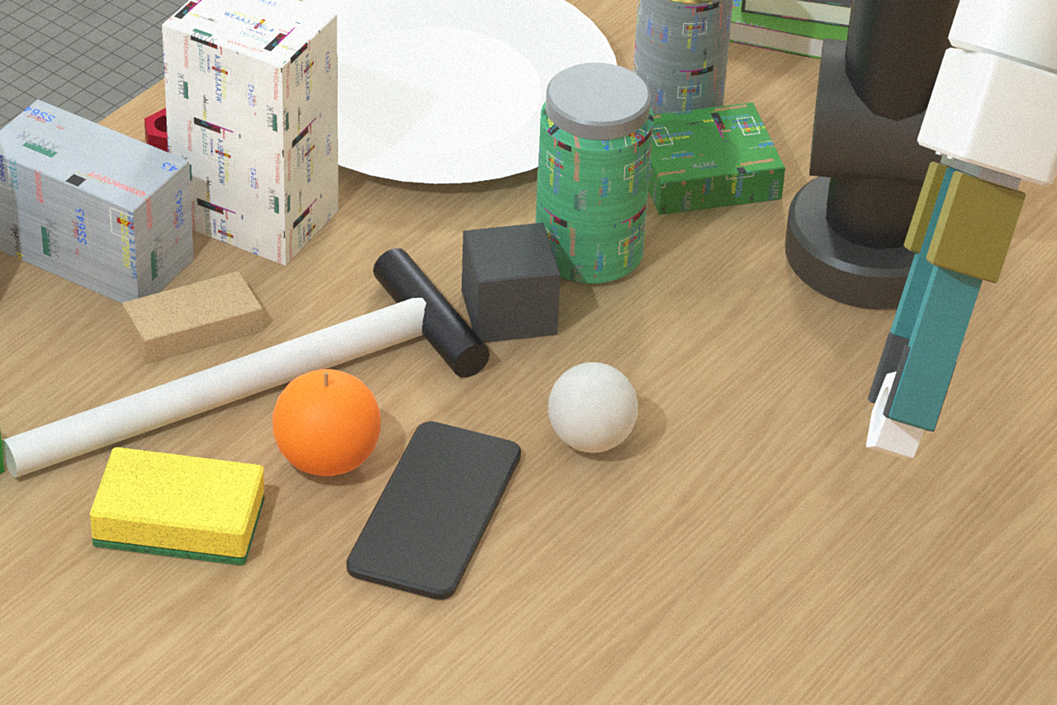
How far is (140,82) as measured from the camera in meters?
3.850

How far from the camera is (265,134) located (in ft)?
6.875

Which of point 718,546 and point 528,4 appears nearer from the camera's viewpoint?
point 718,546

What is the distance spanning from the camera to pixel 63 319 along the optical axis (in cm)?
211.2

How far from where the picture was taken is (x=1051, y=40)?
1.550 meters

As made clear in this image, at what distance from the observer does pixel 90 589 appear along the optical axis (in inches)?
75.95

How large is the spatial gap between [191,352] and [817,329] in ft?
1.357

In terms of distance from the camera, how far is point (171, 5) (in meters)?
3.971

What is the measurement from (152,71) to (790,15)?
1.638m

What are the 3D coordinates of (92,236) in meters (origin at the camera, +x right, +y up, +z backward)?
(-0.285, 0.076, -2.101)

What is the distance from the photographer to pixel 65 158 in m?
2.102

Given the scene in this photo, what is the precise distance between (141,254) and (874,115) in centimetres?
48.4

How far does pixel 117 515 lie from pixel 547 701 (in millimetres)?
286

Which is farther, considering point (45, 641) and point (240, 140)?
point (240, 140)

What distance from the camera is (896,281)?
212.9 cm

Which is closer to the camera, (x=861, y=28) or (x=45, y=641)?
(x=45, y=641)

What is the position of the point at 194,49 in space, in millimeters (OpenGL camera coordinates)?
(-216, 196, -2081)
